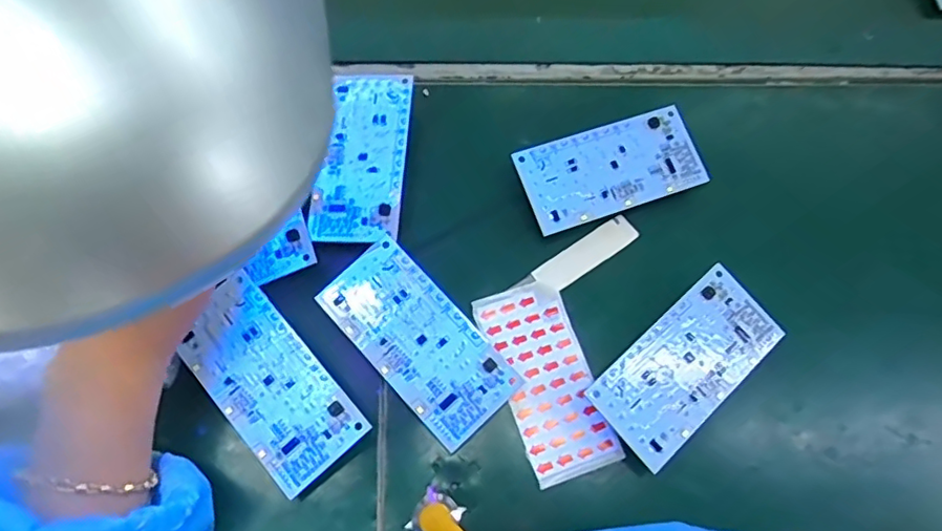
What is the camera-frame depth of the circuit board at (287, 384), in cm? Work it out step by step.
Opposite edges: (207, 308), (333, 464)
Actual size parallel to the image plane ≈ 10.9 cm
Size in the image = √((333 - 207)² + (464 - 308)²) = 201 px
Focal length ≈ 600 px
Depth = focal length × actual size / size in the image = 600 × 10.9 / 201 = 32.5 cm
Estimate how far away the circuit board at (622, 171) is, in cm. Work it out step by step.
Opposite edges: (527, 196), (693, 140)
Actual size parallel to the image plane ≈ 10.8 cm
Size in the image = √((693 - 527)² + (196 - 140)²) = 175 px
Depth = focal length × actual size / size in the image = 600 × 10.8 / 175 = 37.0 cm
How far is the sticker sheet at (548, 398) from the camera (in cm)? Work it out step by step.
Opposite edges: (513, 287), (584, 474)
Actual size parallel to the image plane ≈ 11.4 cm
Size in the image = √((584 - 513)² + (474 - 287)²) = 200 px
Depth = focal length × actual size / size in the image = 600 × 11.4 / 200 = 34.2 cm
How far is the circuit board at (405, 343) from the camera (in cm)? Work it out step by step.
Opposite edges: (351, 263), (489, 418)
Actual size parallel to the image plane ≈ 11.5 cm
Size in the image = √((489 - 351)² + (418 - 263)²) = 208 px
Depth = focal length × actual size / size in the image = 600 × 11.5 / 208 = 33.2 cm
